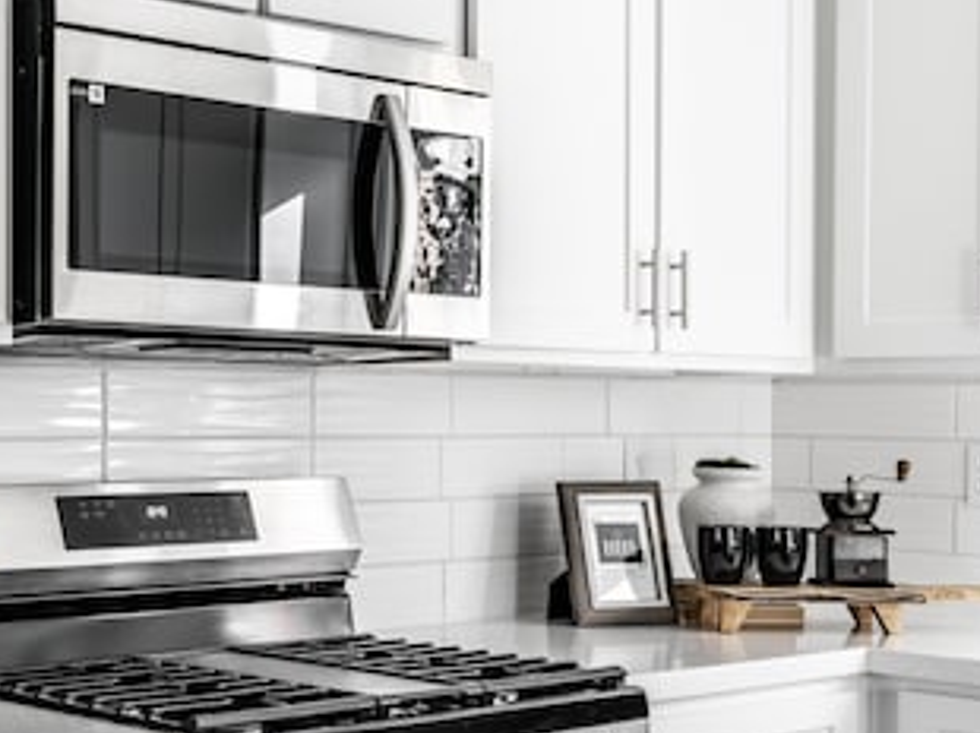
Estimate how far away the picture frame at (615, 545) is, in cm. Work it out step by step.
Edges: (614, 480), (614, 625)
True span ≈ 23.9 cm
Span in the image = 625 - 480 = 145 px
Focal length ≈ 2000 px
Distance = focal length · true span / span in the image = 2000 · 23.9 / 145 = 329.7 cm
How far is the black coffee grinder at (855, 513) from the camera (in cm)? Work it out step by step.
Edges: (860, 475), (860, 586)
True span ≈ 18.0 cm
Span in the image = 586 - 475 = 111 px
Distance = focal length · true span / span in the image = 2000 · 18.0 / 111 = 324.3 cm
